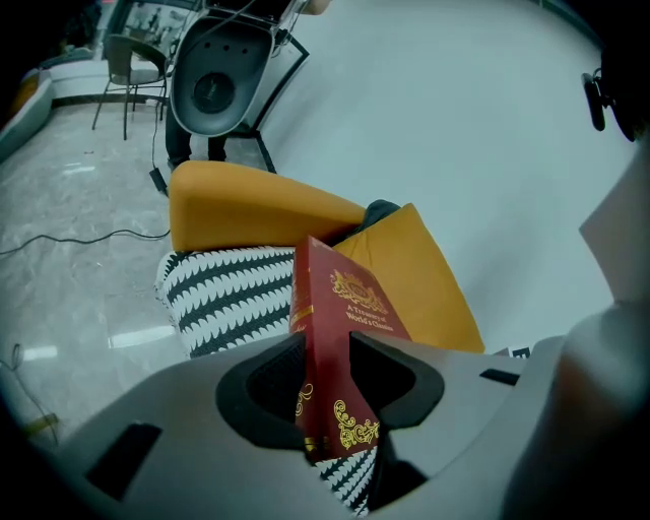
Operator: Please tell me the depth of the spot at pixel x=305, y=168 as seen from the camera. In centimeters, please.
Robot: About 71.0 centimeters.
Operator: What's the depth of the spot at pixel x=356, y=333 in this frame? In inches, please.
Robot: About 3.7 inches.
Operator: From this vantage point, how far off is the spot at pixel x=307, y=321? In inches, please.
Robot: About 4.3 inches.
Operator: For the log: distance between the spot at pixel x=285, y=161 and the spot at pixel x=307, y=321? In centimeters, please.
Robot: About 94.4 centimeters.
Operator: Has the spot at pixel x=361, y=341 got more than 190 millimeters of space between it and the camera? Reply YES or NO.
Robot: NO.
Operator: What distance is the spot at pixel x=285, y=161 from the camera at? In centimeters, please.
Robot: About 78.9 centimeters.
